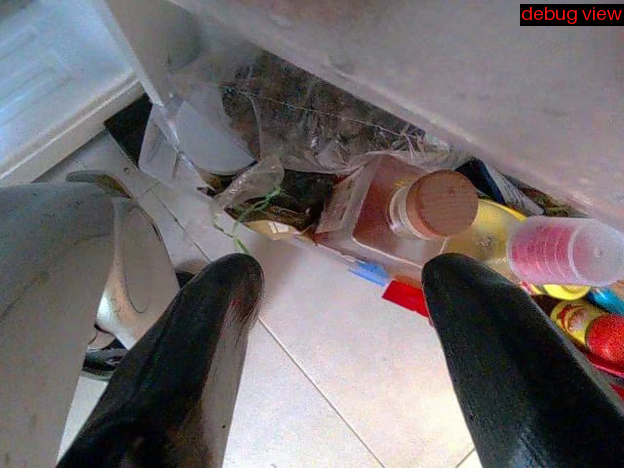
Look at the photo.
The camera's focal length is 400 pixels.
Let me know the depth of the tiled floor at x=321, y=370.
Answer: About 0.629 m.
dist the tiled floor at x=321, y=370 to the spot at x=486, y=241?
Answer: ~0.450 m
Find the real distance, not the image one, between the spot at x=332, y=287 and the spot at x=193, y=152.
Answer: Around 0.355 m.
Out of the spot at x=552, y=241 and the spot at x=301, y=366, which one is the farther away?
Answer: The more distant is the spot at x=301, y=366.
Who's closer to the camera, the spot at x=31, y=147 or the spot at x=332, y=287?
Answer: That's the spot at x=31, y=147.
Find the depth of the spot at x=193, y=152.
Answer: Depth: 0.354 m.
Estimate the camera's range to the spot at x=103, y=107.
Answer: Looks like 0.432 m.
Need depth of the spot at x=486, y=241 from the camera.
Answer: Looks like 0.248 m.
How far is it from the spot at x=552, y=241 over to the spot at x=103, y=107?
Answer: They're about 0.443 m apart.
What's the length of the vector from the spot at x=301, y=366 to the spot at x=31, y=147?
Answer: Somewhere around 0.463 m.
